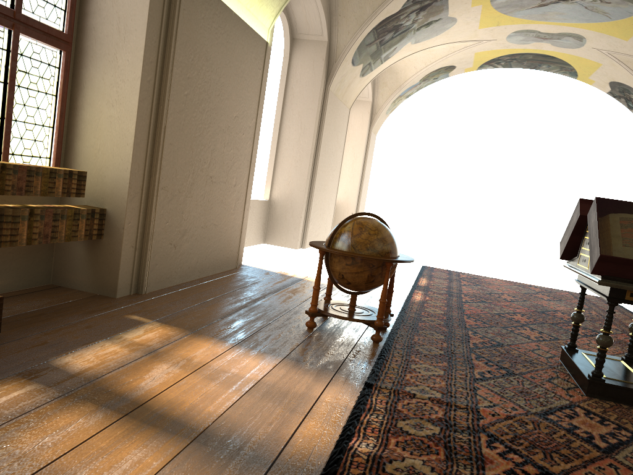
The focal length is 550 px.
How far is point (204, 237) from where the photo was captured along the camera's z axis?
837cm

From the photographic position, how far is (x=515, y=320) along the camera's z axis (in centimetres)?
882

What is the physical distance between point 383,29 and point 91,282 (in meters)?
10.7

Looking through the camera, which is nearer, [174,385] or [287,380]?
[174,385]

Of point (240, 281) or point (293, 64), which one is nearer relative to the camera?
point (240, 281)

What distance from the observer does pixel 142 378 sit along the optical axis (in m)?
4.20

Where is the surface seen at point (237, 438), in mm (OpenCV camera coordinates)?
(-500, 1207, 3478)

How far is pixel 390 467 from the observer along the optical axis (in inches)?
132

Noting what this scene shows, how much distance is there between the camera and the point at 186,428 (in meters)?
3.52

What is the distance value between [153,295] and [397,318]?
10.7ft

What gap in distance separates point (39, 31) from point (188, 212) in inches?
112

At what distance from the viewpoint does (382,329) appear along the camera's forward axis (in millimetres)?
6198

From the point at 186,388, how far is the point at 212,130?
479 centimetres

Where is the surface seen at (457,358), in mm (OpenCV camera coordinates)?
(1556, 1211, 6038)

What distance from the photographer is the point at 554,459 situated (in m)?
3.82

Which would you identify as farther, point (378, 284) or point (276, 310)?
point (276, 310)

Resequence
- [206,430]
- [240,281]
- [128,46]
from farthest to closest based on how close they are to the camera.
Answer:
[240,281] → [128,46] → [206,430]

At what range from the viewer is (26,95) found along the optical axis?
5.79 m

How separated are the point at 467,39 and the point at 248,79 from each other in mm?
11401

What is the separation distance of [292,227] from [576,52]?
39.2 feet

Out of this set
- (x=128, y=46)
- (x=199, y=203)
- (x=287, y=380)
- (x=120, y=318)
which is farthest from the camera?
(x=199, y=203)

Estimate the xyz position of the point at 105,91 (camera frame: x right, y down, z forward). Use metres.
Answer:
(-2.44, -1.81, 6.33)

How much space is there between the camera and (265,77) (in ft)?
32.5
